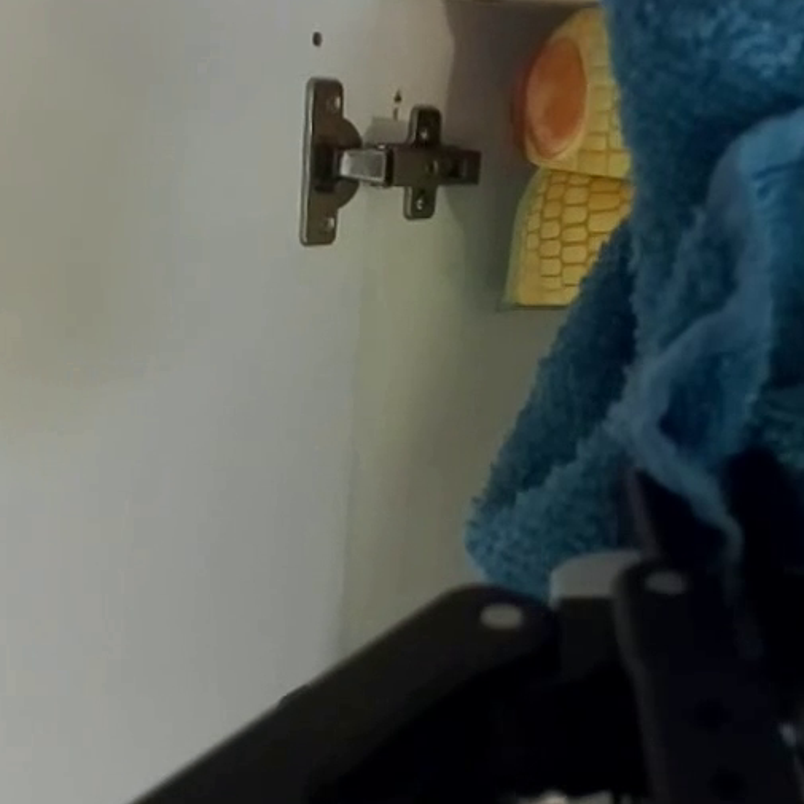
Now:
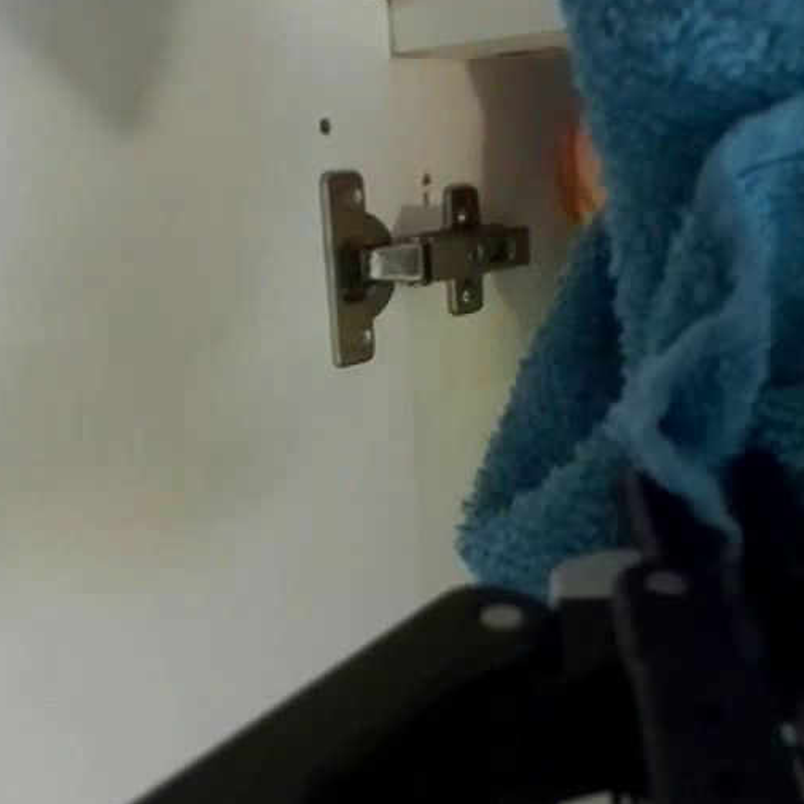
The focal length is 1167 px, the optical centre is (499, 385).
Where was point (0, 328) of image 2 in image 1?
[33, 165]
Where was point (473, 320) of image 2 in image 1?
[424, 225]
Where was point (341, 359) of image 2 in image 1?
[306, 238]
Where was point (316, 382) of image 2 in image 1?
[275, 256]
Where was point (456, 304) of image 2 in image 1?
[410, 210]
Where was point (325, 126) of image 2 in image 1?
[317, 39]
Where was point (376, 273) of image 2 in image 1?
[345, 170]
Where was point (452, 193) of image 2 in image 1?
[419, 112]
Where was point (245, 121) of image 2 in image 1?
[250, 25]
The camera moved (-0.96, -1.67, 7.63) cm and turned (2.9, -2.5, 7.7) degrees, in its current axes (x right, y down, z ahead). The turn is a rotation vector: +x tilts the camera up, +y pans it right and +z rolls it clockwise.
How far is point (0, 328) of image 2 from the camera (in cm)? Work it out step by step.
Same point in image 1: (33, 165)
Lens distortion: small
Corrected for the turn = (33, 165) rotated by (-2.9, 2.5, -7.7) degrees = (73, 288)
Shift in x = 73 - 0 = 73 px
Pixels from centre = 73 - 499 = -426 px
Depth = (focal length * move right - pixels from centre * move ahead) / shift = (1167 * (-0.96) - (-426) * 7.63) / 73 = (-1120.32 - (-3250.38)) / 73 = 2130.06 / 73 = 29.2 cm
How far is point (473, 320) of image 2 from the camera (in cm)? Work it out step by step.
Same point in image 1: (424, 225)
Lens distortion: small
Corrected for the turn = (424, 225) rotated by (-2.9, 2.5, -7.7) degrees = (459, 293)
Shift in y = 293 - 320 = -27 px
Pixels from centre = 293 - 385 = -92 px
Depth = (focal length * move down - pixels from centre * move ahead) / shift = (1167 * (-1.67) - (-92) * 7.63) / (-27) = (-1948.89 - (-701.96)) / (-27) = -1246.93 / (-27) = 46.2 cm
